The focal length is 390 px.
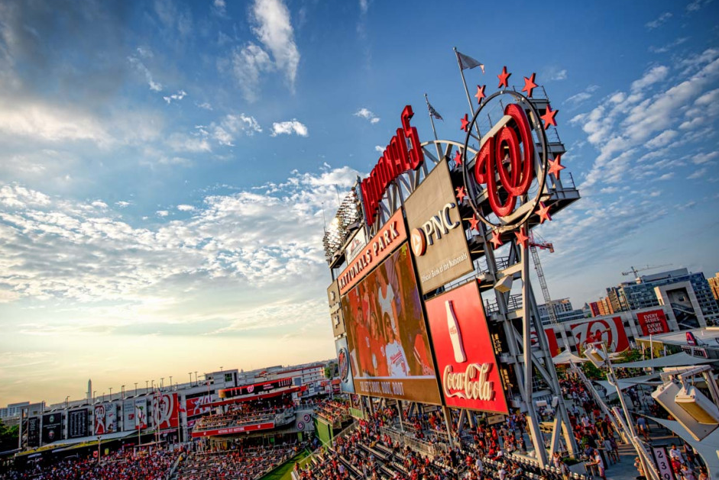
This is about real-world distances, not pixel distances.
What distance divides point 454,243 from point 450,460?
929 centimetres

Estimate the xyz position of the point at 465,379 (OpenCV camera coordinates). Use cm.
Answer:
(425, 559, 1563)

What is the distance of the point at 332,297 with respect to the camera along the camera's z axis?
37.3m

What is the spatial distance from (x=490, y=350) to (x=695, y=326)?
6076cm

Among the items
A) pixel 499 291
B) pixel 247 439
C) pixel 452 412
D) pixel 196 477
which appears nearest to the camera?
pixel 499 291

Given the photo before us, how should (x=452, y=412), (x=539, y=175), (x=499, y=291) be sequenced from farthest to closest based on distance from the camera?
(x=452, y=412), (x=499, y=291), (x=539, y=175)

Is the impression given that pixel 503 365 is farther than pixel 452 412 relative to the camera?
No

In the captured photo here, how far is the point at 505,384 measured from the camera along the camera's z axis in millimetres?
14479

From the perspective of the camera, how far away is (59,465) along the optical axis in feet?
179

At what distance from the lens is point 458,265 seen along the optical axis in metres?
15.7

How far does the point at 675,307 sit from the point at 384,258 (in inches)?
2252

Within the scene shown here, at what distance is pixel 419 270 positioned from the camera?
19104mm

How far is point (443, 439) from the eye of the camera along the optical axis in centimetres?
1981

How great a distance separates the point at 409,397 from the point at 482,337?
8355 mm

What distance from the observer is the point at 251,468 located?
37906 mm

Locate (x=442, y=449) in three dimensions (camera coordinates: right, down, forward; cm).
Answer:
(391, 984, 1834)

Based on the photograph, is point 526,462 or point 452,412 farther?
point 452,412

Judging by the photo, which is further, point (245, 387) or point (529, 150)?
point (245, 387)

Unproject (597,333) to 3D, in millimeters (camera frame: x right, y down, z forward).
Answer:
(29029, 11470, 47645)

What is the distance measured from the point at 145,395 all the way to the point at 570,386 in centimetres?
6738

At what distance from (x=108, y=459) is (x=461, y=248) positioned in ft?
211

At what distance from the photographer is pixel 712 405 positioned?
7.72 m

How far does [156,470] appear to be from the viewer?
4360 cm
